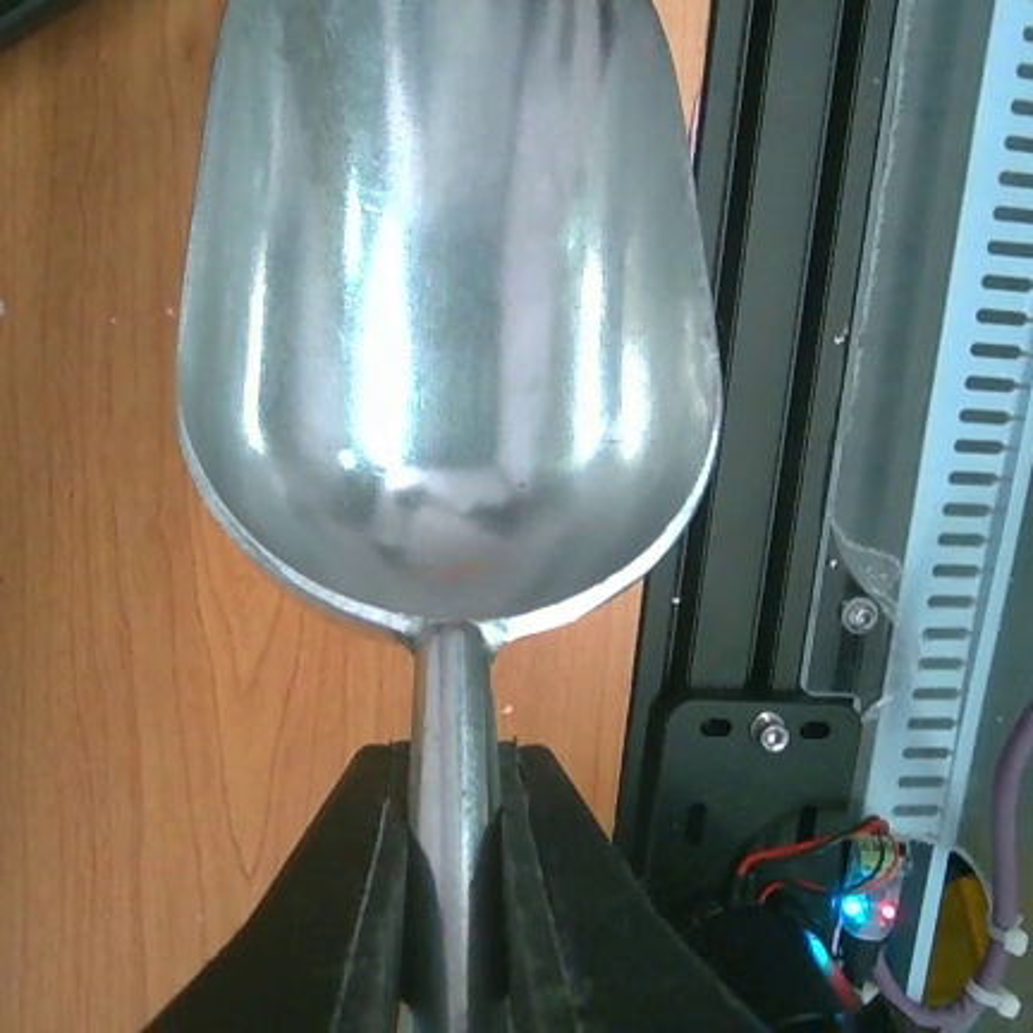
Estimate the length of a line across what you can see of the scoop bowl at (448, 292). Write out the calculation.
True size ≈ 5.9 cm
Edge pixels: (192, 473), (708, 473)
Apparent size = 708 − 192 = 516 px
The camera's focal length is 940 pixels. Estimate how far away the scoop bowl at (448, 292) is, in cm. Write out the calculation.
Depth = focal length × true size ÷ apparent size = 940 × 5.9 ÷ 516 = 10.7 cm
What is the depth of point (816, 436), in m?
0.30
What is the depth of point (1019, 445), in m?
0.31
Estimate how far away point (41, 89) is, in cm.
26.4
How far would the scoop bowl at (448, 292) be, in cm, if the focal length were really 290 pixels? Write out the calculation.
Depth = focal length × true size ÷ apparent size = 290 × 5.9 ÷ 516 = 3.3 cm
